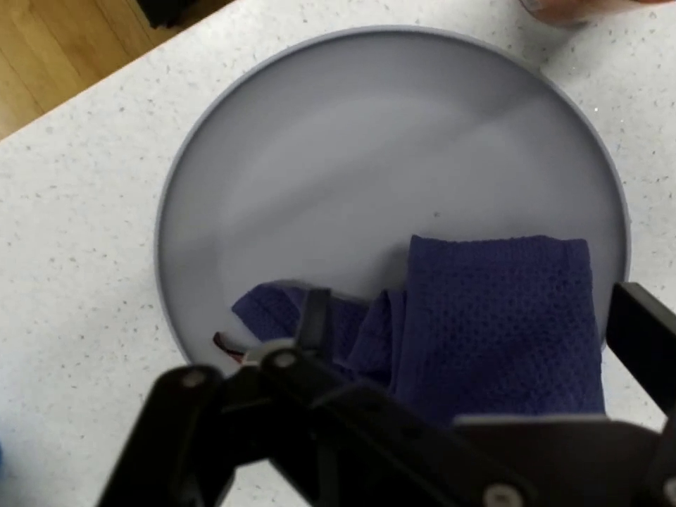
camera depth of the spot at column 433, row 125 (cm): 27.1
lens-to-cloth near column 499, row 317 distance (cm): 24.6
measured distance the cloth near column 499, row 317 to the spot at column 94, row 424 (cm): 27.8
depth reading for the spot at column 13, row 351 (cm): 34.1
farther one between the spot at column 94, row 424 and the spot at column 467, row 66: spot at column 94, row 424
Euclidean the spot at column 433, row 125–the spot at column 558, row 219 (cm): 8.9
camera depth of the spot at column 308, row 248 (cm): 30.1
